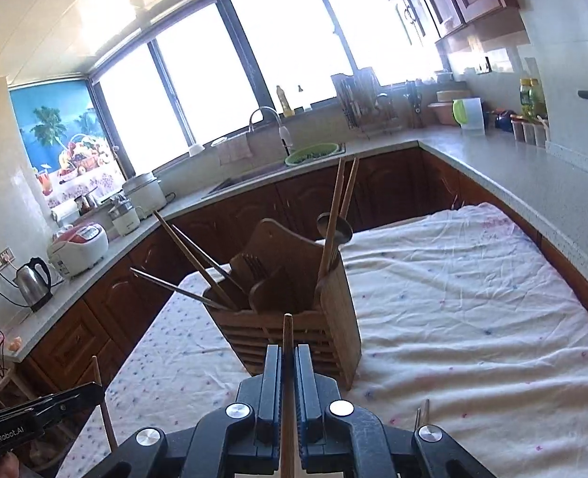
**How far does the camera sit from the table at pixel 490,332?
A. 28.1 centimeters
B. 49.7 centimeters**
A. 28.1 centimeters

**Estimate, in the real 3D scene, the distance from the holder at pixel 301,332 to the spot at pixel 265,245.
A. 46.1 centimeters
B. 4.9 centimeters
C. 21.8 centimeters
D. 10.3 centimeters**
D. 10.3 centimeters

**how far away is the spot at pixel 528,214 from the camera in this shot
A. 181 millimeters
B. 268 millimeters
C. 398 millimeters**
C. 398 millimeters

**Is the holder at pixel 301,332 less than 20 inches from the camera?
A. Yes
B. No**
A. Yes

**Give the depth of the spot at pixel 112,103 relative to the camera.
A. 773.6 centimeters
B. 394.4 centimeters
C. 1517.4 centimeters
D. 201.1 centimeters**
D. 201.1 centimeters

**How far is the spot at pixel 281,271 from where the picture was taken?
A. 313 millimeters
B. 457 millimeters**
A. 313 millimeters

